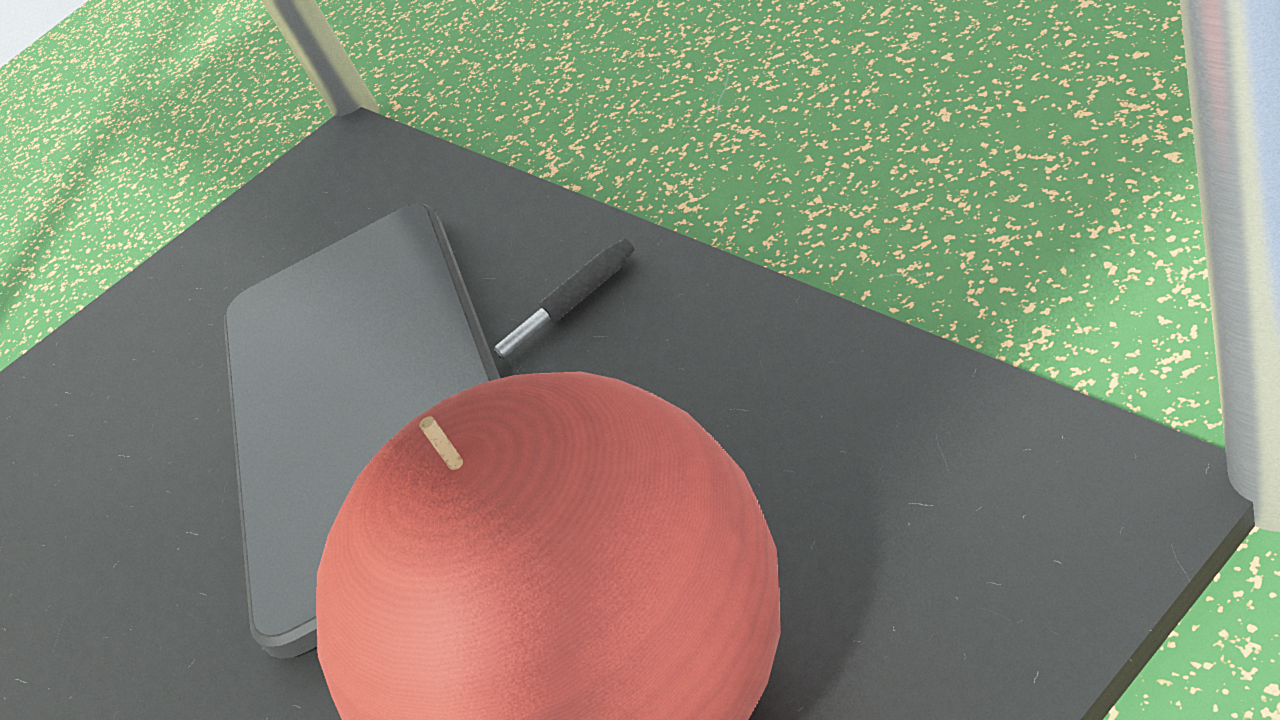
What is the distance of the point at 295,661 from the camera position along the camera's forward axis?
29.4 centimetres

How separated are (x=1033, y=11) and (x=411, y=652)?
288mm

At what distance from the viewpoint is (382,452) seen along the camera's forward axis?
0.728 feet

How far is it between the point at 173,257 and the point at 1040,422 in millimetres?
324

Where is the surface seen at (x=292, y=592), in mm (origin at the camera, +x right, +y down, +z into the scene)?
(-82, 55, 299)

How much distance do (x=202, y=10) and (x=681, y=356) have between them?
1.500ft

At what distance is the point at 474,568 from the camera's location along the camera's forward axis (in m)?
0.191

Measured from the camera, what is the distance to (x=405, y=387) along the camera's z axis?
13.37 inches

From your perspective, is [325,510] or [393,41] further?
[393,41]

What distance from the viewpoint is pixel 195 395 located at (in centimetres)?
39.0

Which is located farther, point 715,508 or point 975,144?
point 975,144

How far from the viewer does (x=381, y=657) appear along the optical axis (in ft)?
0.641

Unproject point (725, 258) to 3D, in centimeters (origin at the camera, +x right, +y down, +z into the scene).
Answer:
(2.3, -2.7, 34.2)

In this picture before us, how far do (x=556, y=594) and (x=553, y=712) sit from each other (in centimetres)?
1.7

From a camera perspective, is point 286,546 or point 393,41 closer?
point 286,546

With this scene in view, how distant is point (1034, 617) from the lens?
0.233m

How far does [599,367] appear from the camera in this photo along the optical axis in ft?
1.079
